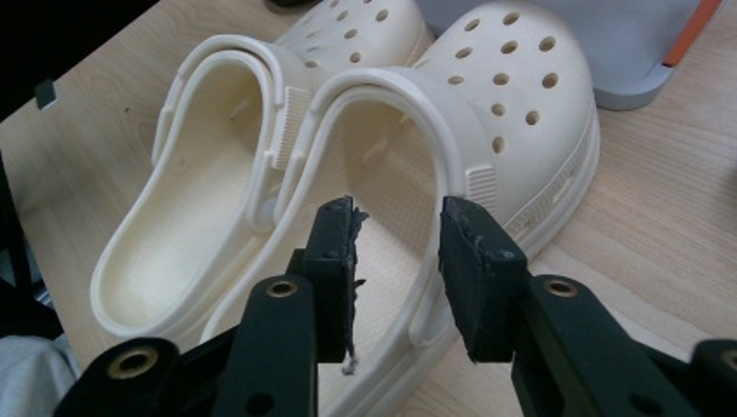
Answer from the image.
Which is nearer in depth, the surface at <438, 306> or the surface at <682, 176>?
the surface at <438, 306>
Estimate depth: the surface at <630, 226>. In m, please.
0.189m
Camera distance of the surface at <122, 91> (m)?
0.371m
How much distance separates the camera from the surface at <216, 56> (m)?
0.183m
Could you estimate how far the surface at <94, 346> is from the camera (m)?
0.237m
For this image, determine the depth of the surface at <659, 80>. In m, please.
0.210m
